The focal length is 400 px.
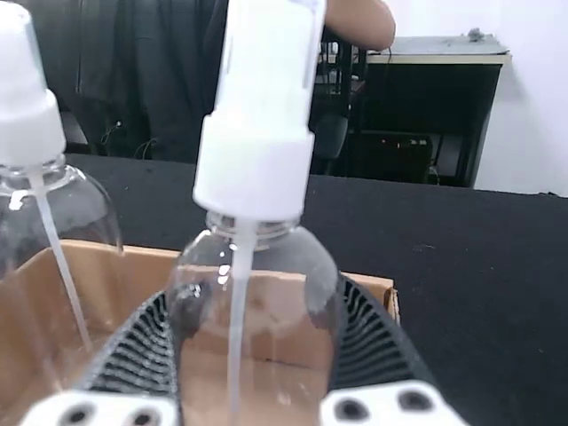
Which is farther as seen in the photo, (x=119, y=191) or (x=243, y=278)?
(x=119, y=191)

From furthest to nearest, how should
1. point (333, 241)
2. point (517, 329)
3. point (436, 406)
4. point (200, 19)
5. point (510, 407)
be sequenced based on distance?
point (200, 19) > point (333, 241) > point (517, 329) > point (510, 407) > point (436, 406)

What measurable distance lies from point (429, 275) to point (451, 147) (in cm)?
165.5

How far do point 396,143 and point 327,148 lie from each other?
0.86 meters

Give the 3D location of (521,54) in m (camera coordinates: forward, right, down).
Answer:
(1.464, 0.876, -0.555)

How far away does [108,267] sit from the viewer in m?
0.14

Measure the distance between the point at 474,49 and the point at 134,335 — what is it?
164.4 centimetres

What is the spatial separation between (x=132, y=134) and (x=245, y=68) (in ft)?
1.74

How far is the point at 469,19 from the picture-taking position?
1.52m

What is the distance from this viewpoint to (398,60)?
151.0cm

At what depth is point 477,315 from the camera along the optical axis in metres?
0.20

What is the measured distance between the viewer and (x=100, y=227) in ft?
0.43

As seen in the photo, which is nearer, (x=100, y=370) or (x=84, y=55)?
(x=100, y=370)

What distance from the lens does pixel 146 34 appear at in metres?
0.49

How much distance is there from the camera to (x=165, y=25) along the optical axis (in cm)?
49.2

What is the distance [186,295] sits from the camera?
0.334 ft

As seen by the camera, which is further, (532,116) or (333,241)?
(532,116)

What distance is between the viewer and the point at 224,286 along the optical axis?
0.10 meters

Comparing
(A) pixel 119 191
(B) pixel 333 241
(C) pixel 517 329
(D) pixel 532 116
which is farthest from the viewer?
(D) pixel 532 116

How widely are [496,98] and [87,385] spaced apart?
1787 millimetres

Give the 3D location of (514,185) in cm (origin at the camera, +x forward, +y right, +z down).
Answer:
(168.8, 97.8, -9.4)

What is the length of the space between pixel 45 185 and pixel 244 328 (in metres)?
0.07

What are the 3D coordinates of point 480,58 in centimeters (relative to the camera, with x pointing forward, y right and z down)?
(138.9, 68.9, -51.3)
